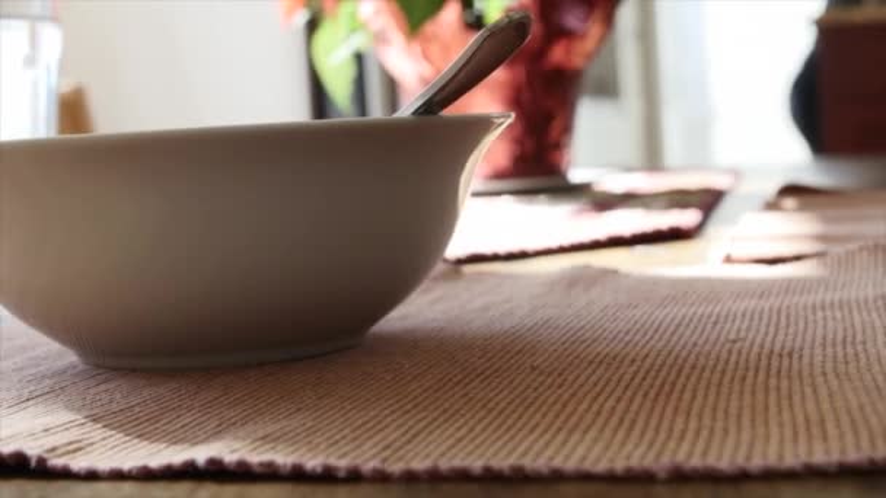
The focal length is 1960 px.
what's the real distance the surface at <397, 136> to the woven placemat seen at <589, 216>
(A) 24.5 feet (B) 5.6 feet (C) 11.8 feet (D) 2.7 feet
(D) 2.7 feet

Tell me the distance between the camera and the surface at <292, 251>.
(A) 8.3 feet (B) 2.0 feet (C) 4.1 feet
(C) 4.1 feet

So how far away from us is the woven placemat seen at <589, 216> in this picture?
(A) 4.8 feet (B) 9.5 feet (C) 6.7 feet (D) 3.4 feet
(C) 6.7 feet

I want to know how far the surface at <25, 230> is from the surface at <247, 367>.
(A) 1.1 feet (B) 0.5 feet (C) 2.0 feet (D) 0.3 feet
(B) 0.5 feet

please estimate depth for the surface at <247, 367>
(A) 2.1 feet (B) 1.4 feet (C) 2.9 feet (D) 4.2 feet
(D) 4.2 feet

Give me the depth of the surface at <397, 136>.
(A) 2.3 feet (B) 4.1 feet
(B) 4.1 feet

